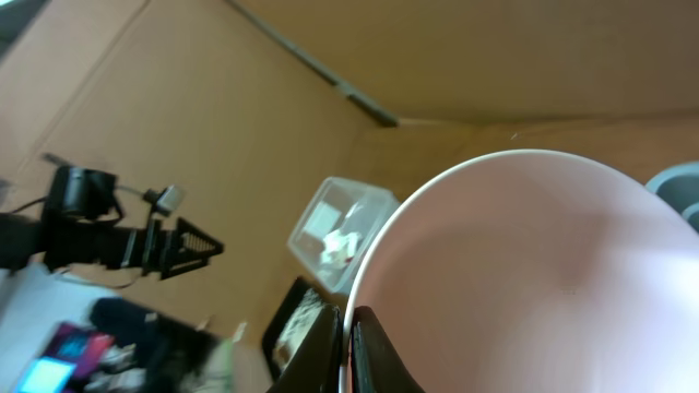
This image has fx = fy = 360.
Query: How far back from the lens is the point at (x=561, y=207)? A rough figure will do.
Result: It's about 13 centimetres away.
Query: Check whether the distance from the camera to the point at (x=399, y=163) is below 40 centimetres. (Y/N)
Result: N
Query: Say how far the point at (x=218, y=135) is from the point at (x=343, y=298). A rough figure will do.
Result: I get 65 centimetres.
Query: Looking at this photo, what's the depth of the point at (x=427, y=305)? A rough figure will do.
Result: Looks like 13 centimetres.
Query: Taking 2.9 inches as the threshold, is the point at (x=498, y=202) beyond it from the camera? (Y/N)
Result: Y
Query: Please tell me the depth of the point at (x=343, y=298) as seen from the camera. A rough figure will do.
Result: It's about 70 centimetres away.
